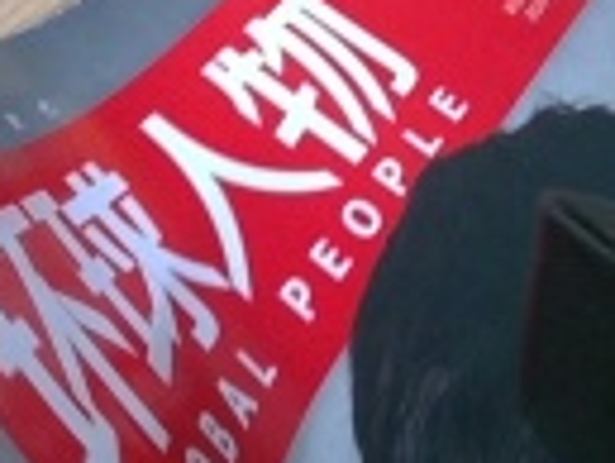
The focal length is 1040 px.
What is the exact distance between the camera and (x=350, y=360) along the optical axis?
14.2cm

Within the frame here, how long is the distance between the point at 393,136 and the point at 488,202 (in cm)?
1.8

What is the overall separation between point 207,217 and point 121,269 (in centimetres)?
2.7

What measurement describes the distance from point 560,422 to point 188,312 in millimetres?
50

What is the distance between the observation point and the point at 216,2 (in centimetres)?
17.6

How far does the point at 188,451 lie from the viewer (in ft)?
0.373

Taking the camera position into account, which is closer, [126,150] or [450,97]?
[126,150]

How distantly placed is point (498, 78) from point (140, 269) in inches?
3.34

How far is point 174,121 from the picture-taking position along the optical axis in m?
0.159

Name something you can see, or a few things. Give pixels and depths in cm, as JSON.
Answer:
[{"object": "cover", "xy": [245, 183], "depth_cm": 15.8}]

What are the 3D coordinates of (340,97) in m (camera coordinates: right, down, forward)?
(0.005, -0.022, 0.173)

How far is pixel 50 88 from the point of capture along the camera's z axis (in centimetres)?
15.4

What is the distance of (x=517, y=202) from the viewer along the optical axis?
17.4cm

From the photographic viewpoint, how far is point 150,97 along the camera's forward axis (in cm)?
16.0

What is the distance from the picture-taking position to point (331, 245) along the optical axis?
0.158 m

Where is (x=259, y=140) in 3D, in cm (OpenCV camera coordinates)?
(-0.8, -1.4, 16.3)

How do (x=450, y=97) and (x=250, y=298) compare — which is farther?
(x=450, y=97)
